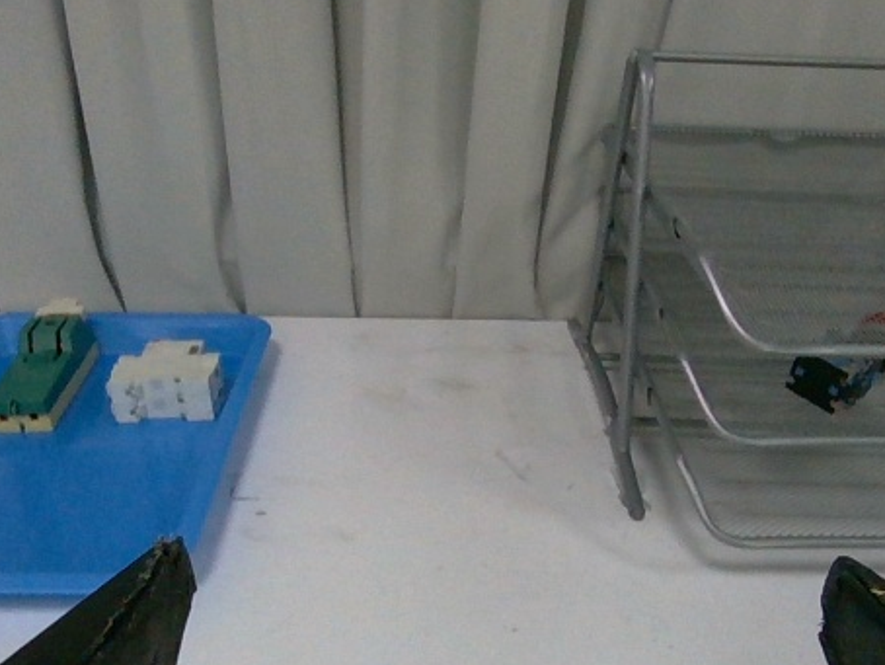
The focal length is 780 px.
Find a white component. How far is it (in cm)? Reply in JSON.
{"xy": [172, 383], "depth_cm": 56.7}
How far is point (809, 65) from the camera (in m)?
0.58
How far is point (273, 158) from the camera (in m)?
0.64
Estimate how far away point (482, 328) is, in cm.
72.7
